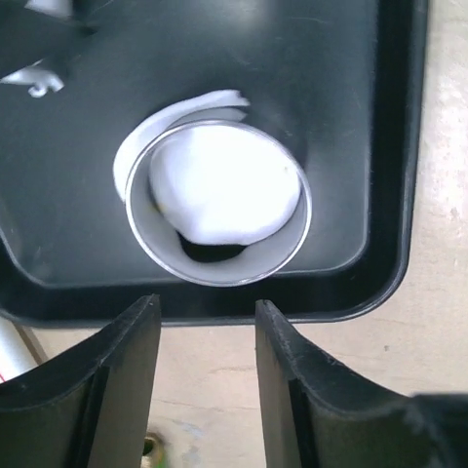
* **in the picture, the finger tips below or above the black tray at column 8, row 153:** Below.
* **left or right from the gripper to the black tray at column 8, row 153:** Left.
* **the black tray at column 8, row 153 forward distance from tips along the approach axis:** 3.9 inches.
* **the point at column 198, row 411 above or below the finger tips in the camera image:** Below.
